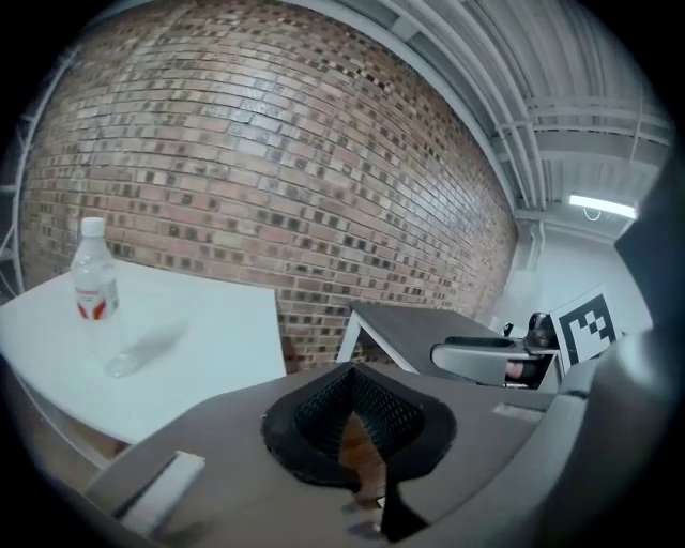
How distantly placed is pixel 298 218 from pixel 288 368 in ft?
2.580

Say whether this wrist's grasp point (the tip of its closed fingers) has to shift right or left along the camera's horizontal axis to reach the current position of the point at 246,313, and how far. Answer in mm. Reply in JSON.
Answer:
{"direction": "left", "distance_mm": 303}

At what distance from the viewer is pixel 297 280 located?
0.696 m

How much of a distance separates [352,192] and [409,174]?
0.383 m

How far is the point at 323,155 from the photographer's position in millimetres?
581

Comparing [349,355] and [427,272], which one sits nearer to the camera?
[349,355]

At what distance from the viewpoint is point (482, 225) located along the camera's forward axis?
128.7 cm

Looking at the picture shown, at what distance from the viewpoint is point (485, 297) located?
5.981 feet

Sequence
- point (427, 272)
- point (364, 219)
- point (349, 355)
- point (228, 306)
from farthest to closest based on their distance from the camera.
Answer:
point (427, 272) > point (349, 355) > point (364, 219) > point (228, 306)

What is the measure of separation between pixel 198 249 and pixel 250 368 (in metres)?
0.528

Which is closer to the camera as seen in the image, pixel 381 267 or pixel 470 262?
pixel 381 267

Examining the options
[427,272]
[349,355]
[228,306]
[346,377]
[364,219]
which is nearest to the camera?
[346,377]

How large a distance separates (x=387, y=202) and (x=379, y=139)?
329 millimetres

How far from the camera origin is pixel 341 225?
0.710 meters

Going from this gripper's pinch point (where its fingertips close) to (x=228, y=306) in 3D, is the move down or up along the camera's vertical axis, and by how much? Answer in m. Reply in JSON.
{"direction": "down", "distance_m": 0.039}

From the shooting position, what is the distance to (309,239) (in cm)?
66.8

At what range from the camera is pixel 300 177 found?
0.574m

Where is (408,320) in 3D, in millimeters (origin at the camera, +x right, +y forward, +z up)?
(321, 798, -233)

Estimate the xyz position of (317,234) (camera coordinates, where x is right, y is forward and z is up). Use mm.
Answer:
(-127, 676, 177)

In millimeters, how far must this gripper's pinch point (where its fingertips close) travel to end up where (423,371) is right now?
429

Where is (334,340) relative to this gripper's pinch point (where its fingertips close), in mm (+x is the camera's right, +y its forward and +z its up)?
(-78, 772, -317)

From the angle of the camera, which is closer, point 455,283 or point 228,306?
point 228,306

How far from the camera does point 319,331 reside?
819 millimetres

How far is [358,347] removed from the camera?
96.9 centimetres

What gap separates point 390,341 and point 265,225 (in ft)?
2.116

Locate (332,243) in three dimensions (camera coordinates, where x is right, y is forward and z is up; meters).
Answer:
(-0.065, 0.716, 0.147)

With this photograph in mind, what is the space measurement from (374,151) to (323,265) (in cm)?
61.0
